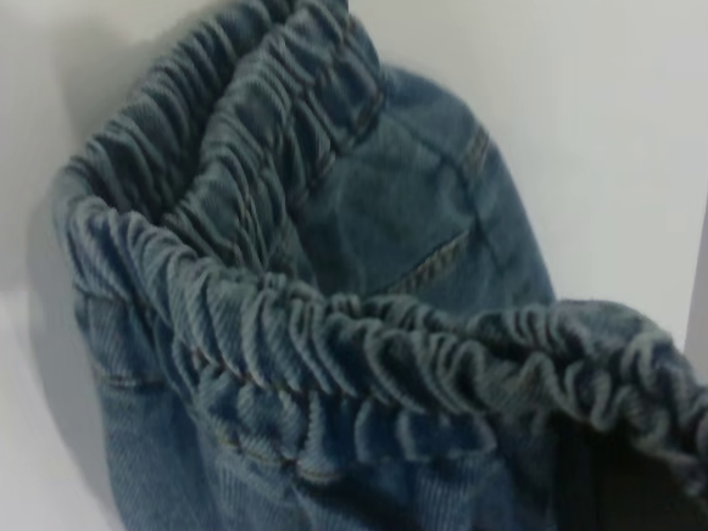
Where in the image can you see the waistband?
(367,344)

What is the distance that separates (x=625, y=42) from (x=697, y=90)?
9.0 cm

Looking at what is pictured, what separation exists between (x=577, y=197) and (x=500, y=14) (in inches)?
4.45

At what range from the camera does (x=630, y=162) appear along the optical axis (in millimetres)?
392

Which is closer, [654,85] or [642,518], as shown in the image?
[642,518]

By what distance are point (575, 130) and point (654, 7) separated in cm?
7.6

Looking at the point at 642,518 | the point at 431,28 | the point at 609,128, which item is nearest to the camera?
the point at 642,518

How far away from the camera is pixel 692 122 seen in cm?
42.5

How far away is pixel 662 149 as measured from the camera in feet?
1.349

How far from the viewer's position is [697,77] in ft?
1.355

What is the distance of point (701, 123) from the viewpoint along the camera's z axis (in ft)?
1.421

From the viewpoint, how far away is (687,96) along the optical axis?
0.412 metres

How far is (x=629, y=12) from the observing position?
0.349m

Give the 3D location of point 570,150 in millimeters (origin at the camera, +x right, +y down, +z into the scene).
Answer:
(101, -54, 350)

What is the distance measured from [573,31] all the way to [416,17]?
0.097 meters

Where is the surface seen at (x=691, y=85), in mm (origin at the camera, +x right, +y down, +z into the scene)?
(184, -98, 411)

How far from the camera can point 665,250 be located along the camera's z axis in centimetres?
45.2

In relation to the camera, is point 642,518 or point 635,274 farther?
point 635,274
